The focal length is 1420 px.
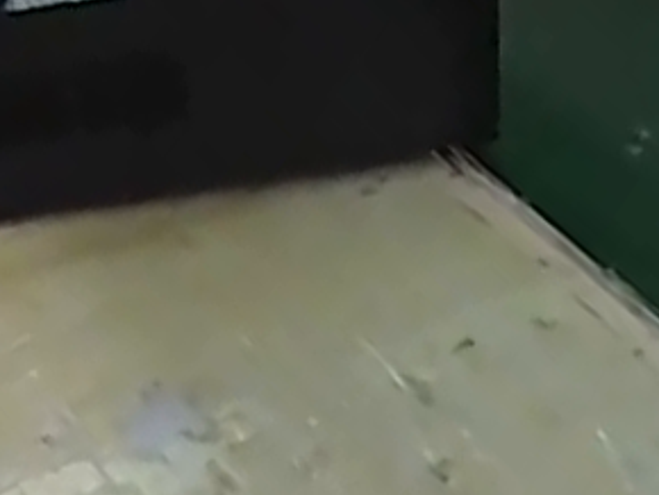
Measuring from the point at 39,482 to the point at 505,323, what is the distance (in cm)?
24.3

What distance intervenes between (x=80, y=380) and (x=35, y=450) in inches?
2.43

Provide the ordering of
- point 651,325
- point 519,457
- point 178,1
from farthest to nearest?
point 178,1, point 651,325, point 519,457

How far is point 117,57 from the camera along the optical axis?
0.810 m

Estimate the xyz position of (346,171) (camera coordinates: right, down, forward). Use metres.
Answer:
(0.010, -0.046, 0.852)

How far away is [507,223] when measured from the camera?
0.794 meters

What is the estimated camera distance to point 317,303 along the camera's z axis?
73.9cm

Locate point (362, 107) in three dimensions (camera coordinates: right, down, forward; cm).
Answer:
(2.0, -8.4, 84.9)

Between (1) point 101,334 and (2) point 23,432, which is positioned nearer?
(2) point 23,432

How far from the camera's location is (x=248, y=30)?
2.652 ft

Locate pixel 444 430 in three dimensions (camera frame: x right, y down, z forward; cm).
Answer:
(5.3, 8.5, 66.4)

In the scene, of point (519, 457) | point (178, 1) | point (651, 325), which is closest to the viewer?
point (519, 457)

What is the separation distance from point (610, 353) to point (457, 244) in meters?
0.112

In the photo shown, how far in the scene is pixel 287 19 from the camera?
0.815 m

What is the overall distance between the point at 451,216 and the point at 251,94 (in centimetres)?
13.7

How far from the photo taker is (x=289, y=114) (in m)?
0.837

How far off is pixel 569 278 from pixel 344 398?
150 mm

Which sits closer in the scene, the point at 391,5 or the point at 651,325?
the point at 651,325

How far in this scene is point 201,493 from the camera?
625mm

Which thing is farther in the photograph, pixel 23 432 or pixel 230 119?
pixel 230 119

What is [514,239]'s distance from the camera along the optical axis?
77.4 cm

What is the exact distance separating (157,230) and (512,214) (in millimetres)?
201

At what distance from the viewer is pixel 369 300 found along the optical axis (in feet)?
2.427
